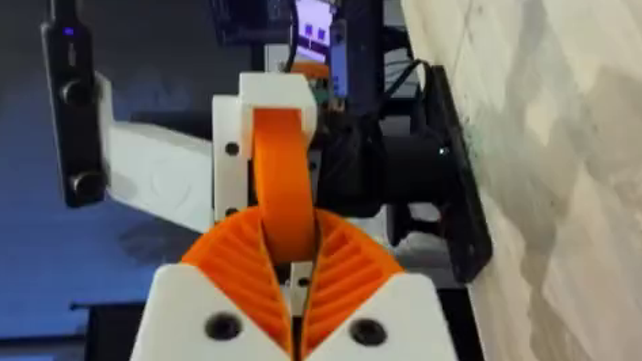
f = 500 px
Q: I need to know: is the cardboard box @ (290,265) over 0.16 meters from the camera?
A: The camera can't see the cardboard box from here.
Q: So how far away from us is the point at (359,91) in this picture?
A: It's about 0.9 meters away.
Q: In three-dimensional space, how far apart are the point at (38,179) and the table @ (580,155)?
A: Approximately 2.6 meters.
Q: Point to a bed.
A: I don't see the bed anywhere in the frame.
